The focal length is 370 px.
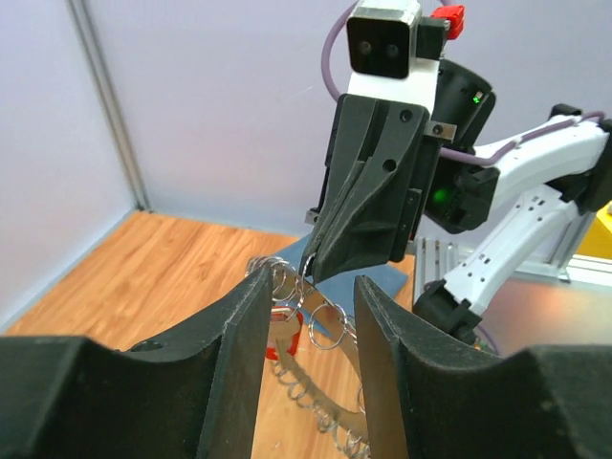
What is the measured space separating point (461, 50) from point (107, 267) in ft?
2.66

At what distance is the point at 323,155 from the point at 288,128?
3.69 inches

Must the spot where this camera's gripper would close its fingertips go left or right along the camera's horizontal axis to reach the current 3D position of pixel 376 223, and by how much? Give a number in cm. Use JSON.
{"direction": "right", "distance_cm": 4.1}

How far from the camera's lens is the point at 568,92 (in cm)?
62.8

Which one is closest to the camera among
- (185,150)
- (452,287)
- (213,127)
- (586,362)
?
(586,362)

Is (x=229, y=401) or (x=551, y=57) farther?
(x=551, y=57)

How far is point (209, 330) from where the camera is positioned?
0.278 feet

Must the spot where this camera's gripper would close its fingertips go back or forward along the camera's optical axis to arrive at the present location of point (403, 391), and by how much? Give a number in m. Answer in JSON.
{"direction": "back", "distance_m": 0.085}

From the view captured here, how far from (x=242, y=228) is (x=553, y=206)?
70.7cm

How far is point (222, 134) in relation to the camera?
0.83 metres

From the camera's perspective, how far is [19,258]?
69.9 cm

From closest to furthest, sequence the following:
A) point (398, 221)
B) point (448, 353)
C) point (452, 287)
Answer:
point (448, 353)
point (398, 221)
point (452, 287)

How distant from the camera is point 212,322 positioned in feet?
0.29

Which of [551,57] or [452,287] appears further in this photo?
[551,57]

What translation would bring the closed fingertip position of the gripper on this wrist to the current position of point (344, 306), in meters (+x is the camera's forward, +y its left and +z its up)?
(0.536, -0.061, -0.116)

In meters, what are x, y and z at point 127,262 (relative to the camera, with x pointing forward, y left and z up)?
(0.807, 0.401, -0.064)

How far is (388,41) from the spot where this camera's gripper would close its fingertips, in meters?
0.16

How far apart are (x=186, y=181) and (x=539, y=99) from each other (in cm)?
77.8

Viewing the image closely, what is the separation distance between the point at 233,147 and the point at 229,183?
9.7 centimetres

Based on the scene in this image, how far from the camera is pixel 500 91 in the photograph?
2.142 ft

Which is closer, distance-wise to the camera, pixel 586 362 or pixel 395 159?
pixel 586 362

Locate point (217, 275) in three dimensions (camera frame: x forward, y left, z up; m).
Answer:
(0.776, 0.196, -0.089)

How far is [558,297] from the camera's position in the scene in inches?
28.73

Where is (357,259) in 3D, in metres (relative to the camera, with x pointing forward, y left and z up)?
(0.226, -0.027, -0.016)

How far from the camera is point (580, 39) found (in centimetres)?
58.1

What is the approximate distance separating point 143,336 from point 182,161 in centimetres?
43.6

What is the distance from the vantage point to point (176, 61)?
0.76 meters
